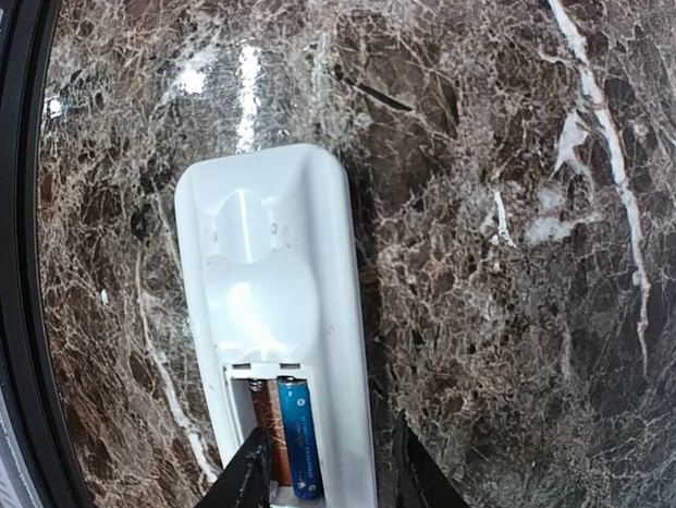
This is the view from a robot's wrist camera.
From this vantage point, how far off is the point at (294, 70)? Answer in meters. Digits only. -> 0.104
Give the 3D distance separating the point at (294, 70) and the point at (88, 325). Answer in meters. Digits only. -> 0.122
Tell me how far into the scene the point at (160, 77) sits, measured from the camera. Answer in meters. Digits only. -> 0.110
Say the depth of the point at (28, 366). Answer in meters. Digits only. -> 0.133
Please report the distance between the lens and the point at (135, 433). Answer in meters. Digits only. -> 0.126
